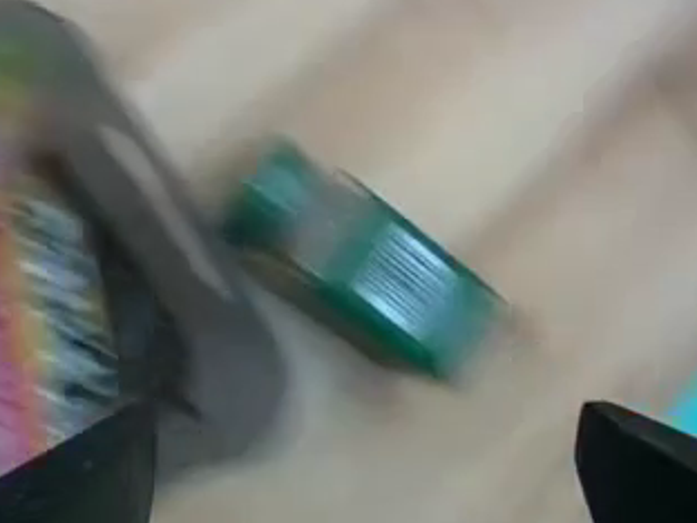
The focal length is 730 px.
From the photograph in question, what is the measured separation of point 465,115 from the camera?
0.321m

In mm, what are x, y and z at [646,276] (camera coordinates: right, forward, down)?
(143, 359, 8)

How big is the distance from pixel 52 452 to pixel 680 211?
350 mm

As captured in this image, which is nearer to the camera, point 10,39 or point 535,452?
point 10,39

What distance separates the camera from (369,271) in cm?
25.2

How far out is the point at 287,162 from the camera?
24.7 centimetres

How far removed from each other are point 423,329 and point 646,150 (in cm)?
17.3

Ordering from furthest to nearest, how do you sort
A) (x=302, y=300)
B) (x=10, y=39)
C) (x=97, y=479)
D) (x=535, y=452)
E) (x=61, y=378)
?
(x=535, y=452)
(x=302, y=300)
(x=10, y=39)
(x=61, y=378)
(x=97, y=479)

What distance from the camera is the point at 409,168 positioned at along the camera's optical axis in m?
0.309

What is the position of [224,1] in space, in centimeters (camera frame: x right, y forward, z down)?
(-4.8, 28.0, -9.9)

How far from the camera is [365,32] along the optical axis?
0.995 feet

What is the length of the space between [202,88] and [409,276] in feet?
0.347

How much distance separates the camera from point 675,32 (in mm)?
372

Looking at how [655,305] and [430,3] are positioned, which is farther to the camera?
[655,305]

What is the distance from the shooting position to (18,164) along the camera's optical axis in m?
0.156

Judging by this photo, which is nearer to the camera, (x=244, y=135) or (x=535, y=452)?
(x=244, y=135)

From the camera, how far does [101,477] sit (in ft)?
0.267

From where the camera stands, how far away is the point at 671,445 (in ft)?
0.292

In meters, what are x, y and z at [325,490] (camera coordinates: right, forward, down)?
(-0.010, 0.287, 0.093)

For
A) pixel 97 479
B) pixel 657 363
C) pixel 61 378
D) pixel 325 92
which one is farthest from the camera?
pixel 657 363

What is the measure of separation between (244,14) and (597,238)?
7.45 inches

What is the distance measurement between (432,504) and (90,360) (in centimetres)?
19.3

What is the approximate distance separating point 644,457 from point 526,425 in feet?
0.810
